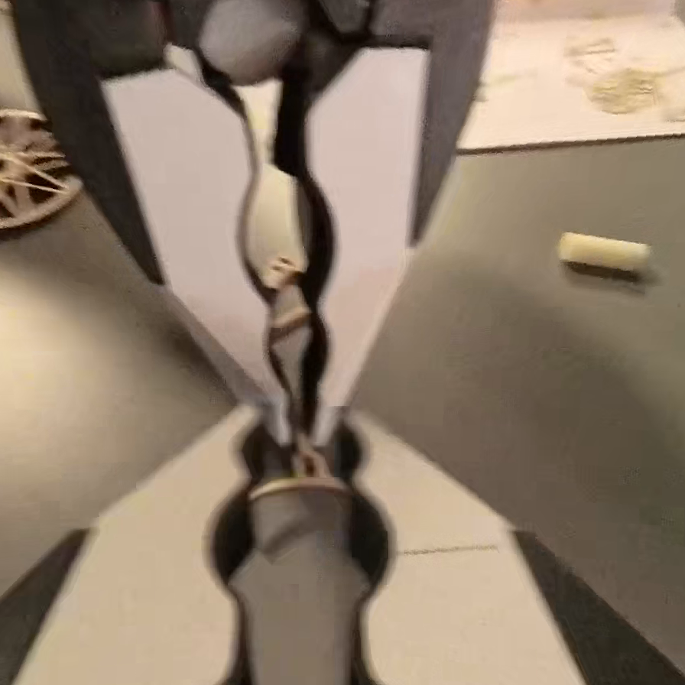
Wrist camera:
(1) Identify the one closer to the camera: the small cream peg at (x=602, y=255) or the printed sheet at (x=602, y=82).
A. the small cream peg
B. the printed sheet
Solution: A
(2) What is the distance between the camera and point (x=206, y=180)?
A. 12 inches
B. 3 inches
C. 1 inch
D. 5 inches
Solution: D
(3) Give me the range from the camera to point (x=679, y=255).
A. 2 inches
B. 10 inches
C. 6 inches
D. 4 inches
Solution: B
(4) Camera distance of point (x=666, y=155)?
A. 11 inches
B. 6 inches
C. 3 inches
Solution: A
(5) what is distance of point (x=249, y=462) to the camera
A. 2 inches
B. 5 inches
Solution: B
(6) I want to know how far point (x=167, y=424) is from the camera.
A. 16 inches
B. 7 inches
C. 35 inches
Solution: B
